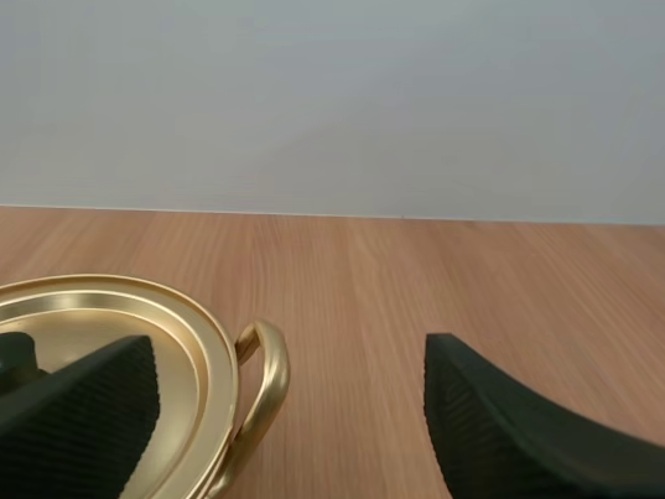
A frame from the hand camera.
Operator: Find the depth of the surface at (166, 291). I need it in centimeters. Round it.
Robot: Around 24cm.
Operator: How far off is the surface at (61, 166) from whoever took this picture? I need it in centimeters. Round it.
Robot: Around 46cm.
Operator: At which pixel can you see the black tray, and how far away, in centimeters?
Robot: I can't see the black tray here.
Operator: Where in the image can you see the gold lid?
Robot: (98, 322)
